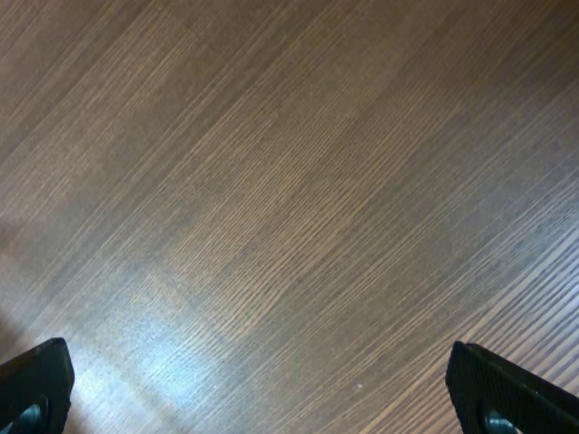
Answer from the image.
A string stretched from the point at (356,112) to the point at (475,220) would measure 122 millimetres.
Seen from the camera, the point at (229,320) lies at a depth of 327 millimetres.
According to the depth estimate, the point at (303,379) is 321 millimetres from the camera.
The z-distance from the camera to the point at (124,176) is 334 millimetres.
